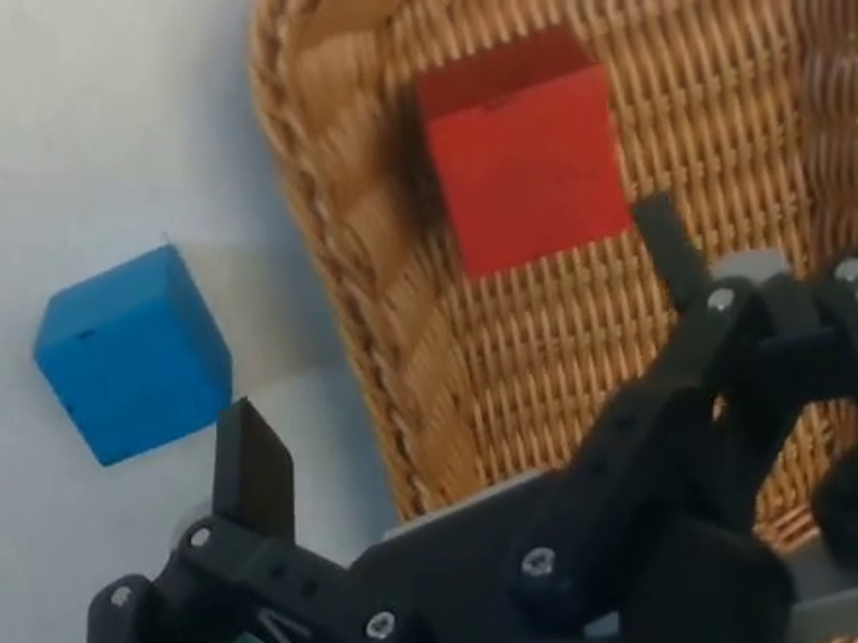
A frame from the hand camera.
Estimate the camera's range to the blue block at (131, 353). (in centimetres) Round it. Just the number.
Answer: 39
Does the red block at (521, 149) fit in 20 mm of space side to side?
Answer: nope
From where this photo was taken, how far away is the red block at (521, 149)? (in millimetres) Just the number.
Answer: 333
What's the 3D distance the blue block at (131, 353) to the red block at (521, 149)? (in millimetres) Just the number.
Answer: 138
